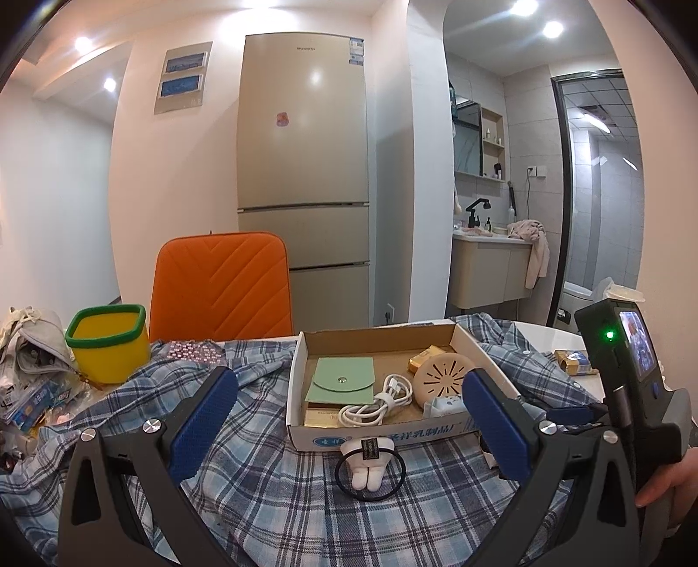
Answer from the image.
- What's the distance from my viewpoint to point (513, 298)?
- 1560 mm
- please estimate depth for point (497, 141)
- 1622 mm
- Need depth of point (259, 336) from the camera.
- 505 mm
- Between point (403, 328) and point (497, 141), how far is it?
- 2051 mm
